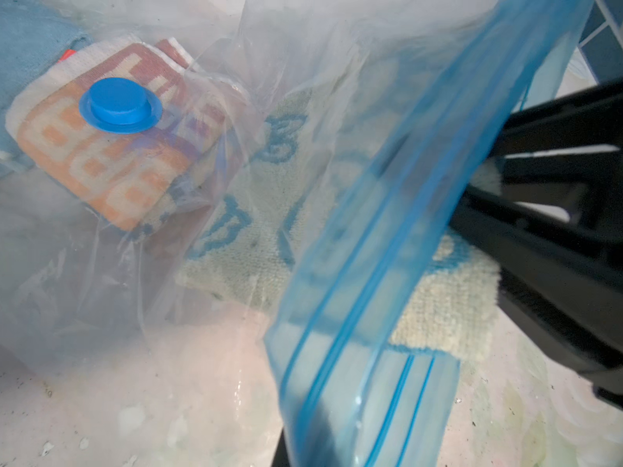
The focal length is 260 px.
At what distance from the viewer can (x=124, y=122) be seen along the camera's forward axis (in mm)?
222

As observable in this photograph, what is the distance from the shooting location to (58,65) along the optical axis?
0.229m

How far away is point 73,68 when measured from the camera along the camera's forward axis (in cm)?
23.1

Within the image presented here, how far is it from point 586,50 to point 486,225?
555 mm

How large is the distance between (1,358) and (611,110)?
342 mm

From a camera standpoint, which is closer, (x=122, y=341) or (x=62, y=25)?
(x=122, y=341)

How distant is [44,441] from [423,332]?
10.41 inches

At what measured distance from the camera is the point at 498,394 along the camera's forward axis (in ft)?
0.806

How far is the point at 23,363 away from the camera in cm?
17.9

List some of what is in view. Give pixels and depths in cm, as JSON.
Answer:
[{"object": "folded towel", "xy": [449, 320], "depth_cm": 7.8}, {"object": "orange patterned towel", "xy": [109, 161], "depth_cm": 22.0}]

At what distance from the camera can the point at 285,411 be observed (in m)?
0.086

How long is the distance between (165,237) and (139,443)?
0.146m

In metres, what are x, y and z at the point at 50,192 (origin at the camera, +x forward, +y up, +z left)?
(0.206, 0.031, 0.209)

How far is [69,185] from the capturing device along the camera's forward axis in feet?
0.689

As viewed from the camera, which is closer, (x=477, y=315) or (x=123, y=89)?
(x=477, y=315)

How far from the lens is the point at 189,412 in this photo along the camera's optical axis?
192 millimetres

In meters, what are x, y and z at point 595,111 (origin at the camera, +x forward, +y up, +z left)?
(0.079, 0.032, -0.081)

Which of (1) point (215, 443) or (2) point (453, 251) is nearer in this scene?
(2) point (453, 251)
